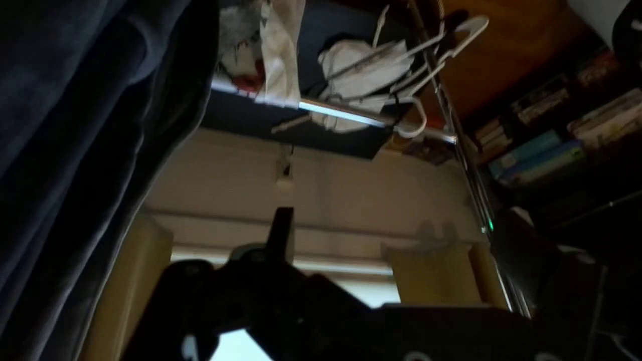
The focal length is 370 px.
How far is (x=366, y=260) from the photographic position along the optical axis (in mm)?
2010

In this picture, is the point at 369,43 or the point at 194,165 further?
the point at 194,165

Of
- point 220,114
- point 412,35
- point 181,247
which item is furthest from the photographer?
point 181,247

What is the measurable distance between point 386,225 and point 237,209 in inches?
35.47

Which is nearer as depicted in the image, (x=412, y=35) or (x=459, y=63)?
(x=412, y=35)

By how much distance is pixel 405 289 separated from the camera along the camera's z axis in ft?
6.038

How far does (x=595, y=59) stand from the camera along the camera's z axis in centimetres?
175.0

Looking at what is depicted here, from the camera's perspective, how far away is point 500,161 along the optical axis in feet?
6.939

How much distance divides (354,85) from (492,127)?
1.379 meters

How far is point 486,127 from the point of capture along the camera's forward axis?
216.9 cm

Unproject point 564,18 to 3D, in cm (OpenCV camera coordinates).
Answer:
(108.7, -73.9, 166.2)

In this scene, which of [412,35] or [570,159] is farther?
[570,159]

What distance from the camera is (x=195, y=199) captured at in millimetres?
1862

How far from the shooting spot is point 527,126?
2.017m

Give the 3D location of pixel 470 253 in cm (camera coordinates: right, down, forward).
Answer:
(74.4, 36.2, 186.1)

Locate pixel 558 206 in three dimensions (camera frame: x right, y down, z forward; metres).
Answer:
(1.308, 0.136, 2.046)

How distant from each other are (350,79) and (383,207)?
4.510ft

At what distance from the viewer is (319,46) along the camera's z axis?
1030 mm

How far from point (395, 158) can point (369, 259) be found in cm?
93.4

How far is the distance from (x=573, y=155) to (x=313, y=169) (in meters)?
1.406

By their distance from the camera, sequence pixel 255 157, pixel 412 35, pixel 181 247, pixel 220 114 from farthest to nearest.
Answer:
pixel 255 157, pixel 181 247, pixel 220 114, pixel 412 35

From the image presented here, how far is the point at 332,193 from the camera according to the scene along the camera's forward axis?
2235 millimetres

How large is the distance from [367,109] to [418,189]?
1515 millimetres
